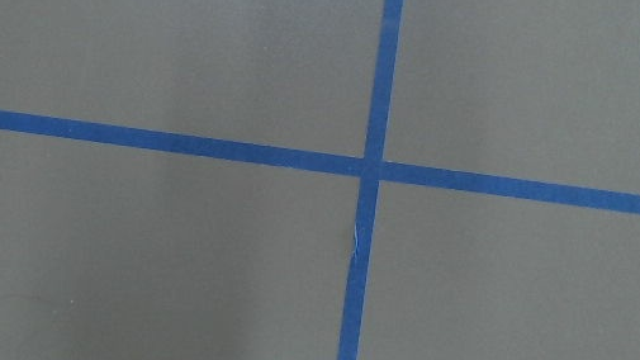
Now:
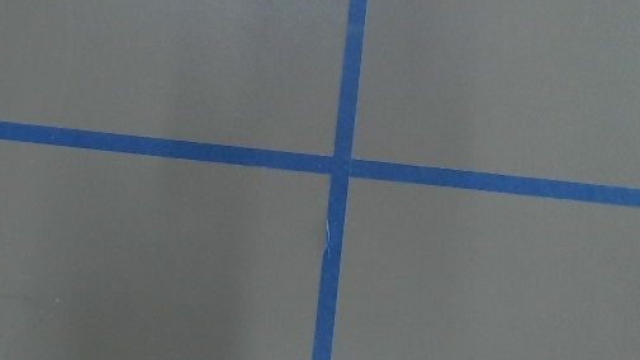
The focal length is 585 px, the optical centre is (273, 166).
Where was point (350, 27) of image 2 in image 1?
[385, 21]
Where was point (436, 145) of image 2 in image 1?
[472, 149]
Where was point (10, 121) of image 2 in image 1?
[25, 111]
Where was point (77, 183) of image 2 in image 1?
[94, 179]
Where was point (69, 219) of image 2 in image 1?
[85, 217]
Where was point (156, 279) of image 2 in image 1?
[175, 282]
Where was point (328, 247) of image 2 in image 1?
[356, 253]
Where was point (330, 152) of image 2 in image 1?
[360, 154]
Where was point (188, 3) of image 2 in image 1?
out of view
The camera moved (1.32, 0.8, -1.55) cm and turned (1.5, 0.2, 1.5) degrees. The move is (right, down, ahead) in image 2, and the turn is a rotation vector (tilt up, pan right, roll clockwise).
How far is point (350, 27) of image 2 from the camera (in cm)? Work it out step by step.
Match in image 1: (385, 21)
Lens distortion: small
Corrected for the turn = (385, 21) rotated by (-1.5, -0.2, -1.5) degrees = (379, 34)
Disparity in x = 379 − 350 = 29 px
Pixels from centre = 379 − 273 = 106 px
Depth = (focal length × move right − pixels from centre × move ahead) / disparity = (585 × 1.32 − 106 × (-1.55)) / 29 = (772.2 − (-164.3)) / 29 = 936.5 / 29 = 32.3 cm
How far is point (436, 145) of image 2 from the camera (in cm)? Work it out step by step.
Match in image 1: (472, 149)
Lens distortion: small
Corrected for the turn = (472, 149) rotated by (-1.5, -0.2, -1.5) degrees = (469, 159)
Disparity in x = 469 − 436 = 33 px
Pixels from centre = 469 − 273 = 196 px
Depth = (focal length × move right − pixels from centre × move ahead) / disparity = (585 × 1.32 − 196 × (-1.55)) / 33 = (772.2 − (-303.8)) / 33 = 1076 / 33 = 32.6 cm
